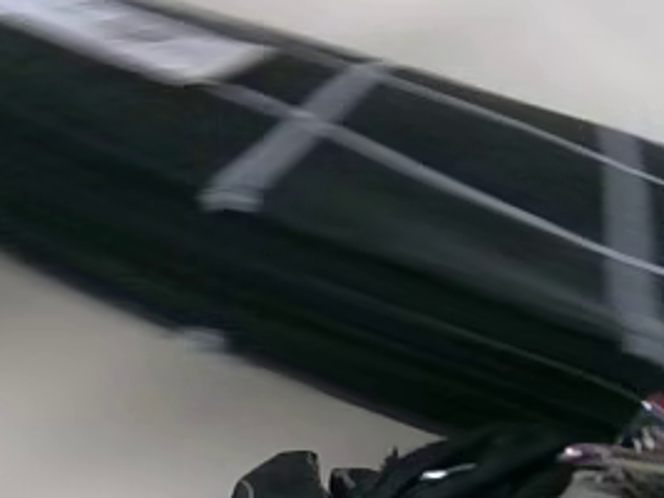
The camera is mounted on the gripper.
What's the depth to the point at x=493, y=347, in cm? 10.3 centimetres
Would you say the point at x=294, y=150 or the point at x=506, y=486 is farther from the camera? the point at x=294, y=150
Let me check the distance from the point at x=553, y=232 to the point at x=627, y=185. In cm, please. 3.0 centimetres
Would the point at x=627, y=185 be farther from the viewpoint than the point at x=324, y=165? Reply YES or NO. YES
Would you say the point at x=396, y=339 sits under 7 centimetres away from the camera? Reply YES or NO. NO
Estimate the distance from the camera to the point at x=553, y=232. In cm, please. 12.8 centimetres
